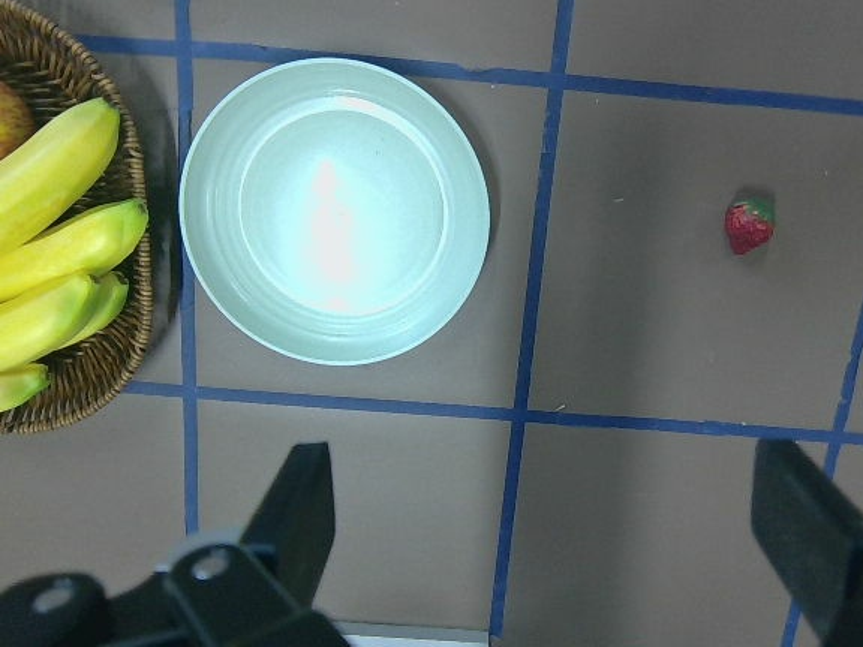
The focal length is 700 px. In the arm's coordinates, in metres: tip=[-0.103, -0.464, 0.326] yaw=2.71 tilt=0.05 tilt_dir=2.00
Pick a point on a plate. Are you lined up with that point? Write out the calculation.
Plate: pixel (334, 198)
Spot straight below the gripper: (500, 228)
Gap right in the image ≈ -0.109 m
Gap up in the image ≈ 0.024 m
Image right, in the arm's axes = (cos(yaw), sin(yaw)) = (cos(2.71), sin(2.71)) = (-0.908, 0.418)
Image up, in the arm's axes = (-sin(yaw), cos(yaw)) = (-0.418, -0.908)
Move = gap right × image right + gap up × image up = -0.109 × (-0.908, 0.418) + 0.024 × (-0.418, -0.908) = (0.089, -0.067) m
New position = tip + move = (-0.103, -0.464) + (0.089, -0.067) = (-0.014, -0.531) m
Distance to move = √(0.089² + (-0.067)²) = 0.111 m
Lined up (within 0.02 m)? 0.111 ≥ 0.02, so no
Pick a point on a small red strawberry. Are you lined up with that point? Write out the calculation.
Small red strawberry: pixel (751, 220)
Spot straight below the gripper: (500, 228)
Gap right in the image ≈ 0.162 m
Gap up in the image ≈ 0.006 m
Image right, in the arm's axes = (cos(yaw), sin(yaw)) = (cos(2.71), sin(2.71)) = (-0.908, 0.418)
Image up, in the arm's axes = (-sin(yaw), cos(yaw)) = (-0.418, -0.908)
Move = gap right × image right + gap up × image up = 0.162 × (-0.908, 0.418) + 0.006 × (-0.418, -0.908) = (-0.150, 0.062) m
New position = tip + move = (-0.103, -0.464) + (-0.150, 0.062) = (-0.253, -0.402) m
Distance to move = √((-0.150)² + 0.062²) = 0.162 m
Lined up (within 0.02 m)? 0.162 ≥ 0.02, so no
